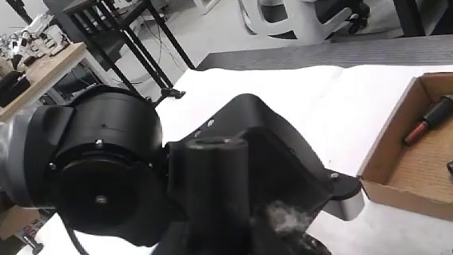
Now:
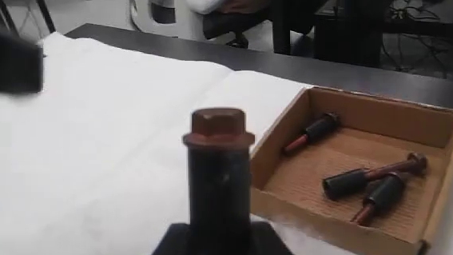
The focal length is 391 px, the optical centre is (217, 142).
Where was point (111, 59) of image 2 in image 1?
[236, 82]
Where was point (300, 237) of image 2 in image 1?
[427, 221]
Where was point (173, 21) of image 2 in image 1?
[285, 16]
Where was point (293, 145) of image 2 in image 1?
[413, 135]
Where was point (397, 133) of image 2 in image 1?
out of view
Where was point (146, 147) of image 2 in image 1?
hidden
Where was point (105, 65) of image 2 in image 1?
[232, 88]
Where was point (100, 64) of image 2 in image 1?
[227, 89]
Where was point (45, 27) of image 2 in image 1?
[175, 51]
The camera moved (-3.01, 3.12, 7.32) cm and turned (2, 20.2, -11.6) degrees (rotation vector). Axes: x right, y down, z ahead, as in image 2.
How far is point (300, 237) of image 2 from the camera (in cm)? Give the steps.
Same point in image 1: (427, 221)
Lens distortion: small
With the camera's turn undone = (427, 221) rotated by (-2, -20.2, 11.6) degrees = (255, 250)
Parallax in x = 255 - 300 = -45 px
Pixels from centre = 255 - 217 = 38 px
Depth = (focal length * move right - pixels from centre * move ahead) / parallax = (391 * (-3.01) - 38 * 7.32) / (-45) = (-1176.91 - 278.16) / (-45) = -1455.07 / (-45) = 32.3 cm
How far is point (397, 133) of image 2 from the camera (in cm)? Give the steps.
Same point in image 1: out of view, so can't triangulate
Depth: about 40.1 cm
